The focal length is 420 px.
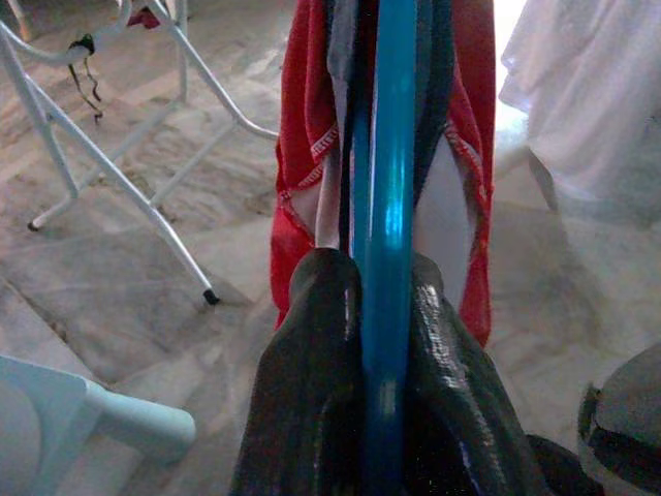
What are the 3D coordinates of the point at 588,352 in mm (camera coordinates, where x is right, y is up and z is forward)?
(477, -197, 776)

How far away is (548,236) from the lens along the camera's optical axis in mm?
922

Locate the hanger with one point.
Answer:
[387, 207]

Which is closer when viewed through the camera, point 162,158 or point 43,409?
point 43,409

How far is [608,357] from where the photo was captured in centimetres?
77.0

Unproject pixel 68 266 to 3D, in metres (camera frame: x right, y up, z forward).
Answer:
(-0.623, -0.045, 0.988)

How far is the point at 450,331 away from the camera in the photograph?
0.220 ft

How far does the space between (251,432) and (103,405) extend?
585 millimetres

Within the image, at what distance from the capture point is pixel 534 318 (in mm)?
820

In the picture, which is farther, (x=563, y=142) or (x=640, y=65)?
(x=563, y=142)

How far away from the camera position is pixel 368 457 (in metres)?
0.061

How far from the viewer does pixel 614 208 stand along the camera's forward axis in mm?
951

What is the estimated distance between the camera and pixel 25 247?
1.037m

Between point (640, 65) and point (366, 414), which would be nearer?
point (366, 414)

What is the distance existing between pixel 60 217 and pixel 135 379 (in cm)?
53.8

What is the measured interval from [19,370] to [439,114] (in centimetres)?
61.3

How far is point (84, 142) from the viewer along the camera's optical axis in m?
0.804

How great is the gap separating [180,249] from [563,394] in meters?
0.786
